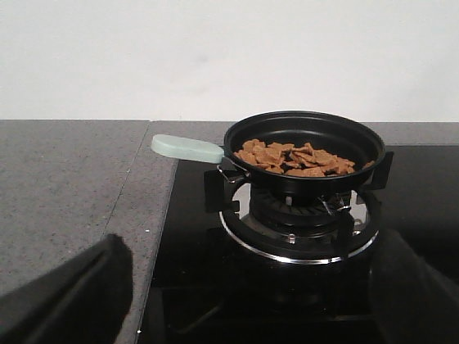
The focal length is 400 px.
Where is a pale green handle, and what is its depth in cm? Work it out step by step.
Pixel: (172, 147)
Edges: (152, 143), (223, 155)
Apparent size = √((223 − 152)² + (155 − 143)²) = 72 px
Actual size ≈ 6.3 cm
Depth = focal length × actual size ÷ apparent size = 400 × 6.3 ÷ 72 = 35.0 cm
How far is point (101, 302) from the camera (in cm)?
8.7
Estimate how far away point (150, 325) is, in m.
0.318
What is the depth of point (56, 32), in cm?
58.7
